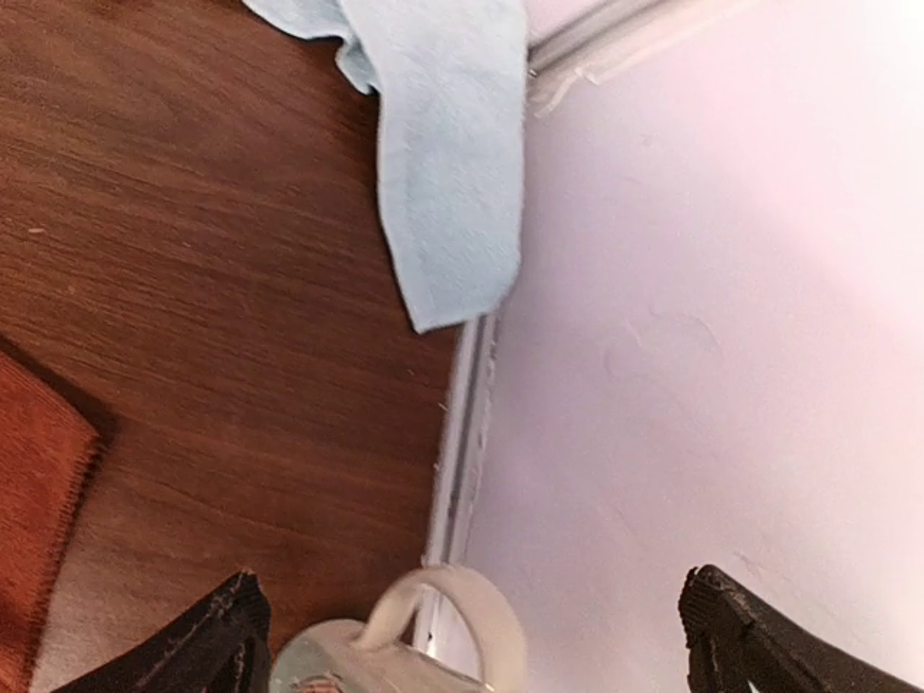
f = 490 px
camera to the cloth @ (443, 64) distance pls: 268 mm
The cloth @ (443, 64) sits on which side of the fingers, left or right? left
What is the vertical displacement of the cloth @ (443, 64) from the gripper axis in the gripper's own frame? up by 137 mm
